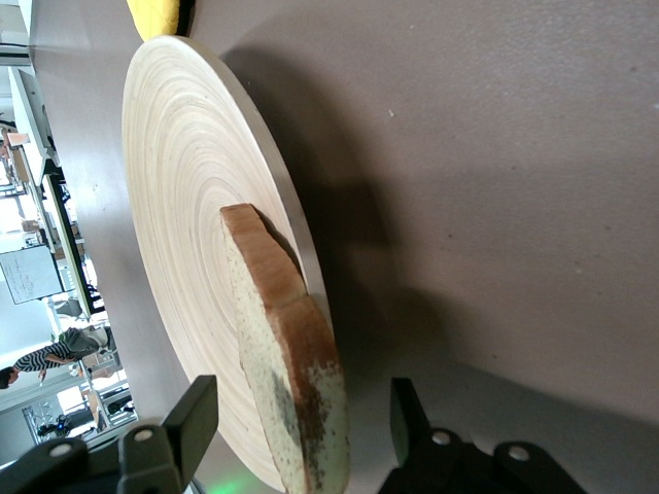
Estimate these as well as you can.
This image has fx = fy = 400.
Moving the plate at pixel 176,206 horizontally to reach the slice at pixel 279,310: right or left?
right
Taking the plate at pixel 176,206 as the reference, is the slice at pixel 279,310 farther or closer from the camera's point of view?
closer
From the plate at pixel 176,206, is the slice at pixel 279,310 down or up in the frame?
down
